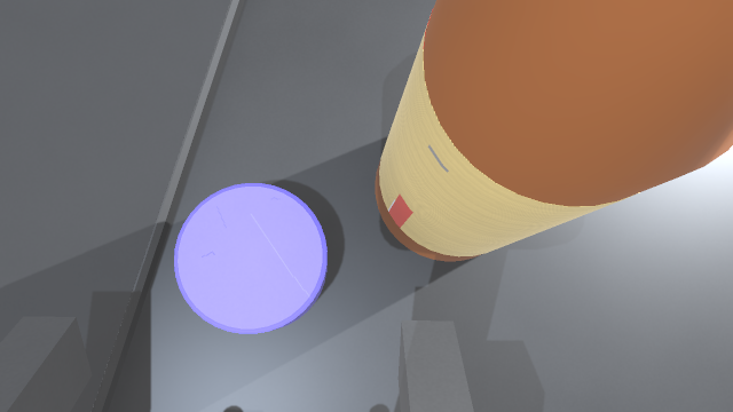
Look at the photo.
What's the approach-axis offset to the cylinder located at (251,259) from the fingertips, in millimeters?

approx. 18 millimeters

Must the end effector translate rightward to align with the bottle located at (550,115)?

yep

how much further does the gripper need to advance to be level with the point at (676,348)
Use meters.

approx. 0.031 meters

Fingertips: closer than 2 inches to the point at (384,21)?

nope

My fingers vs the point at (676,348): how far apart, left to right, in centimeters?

right 12.2 centimeters

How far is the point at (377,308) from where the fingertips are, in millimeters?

approx. 48 millimeters

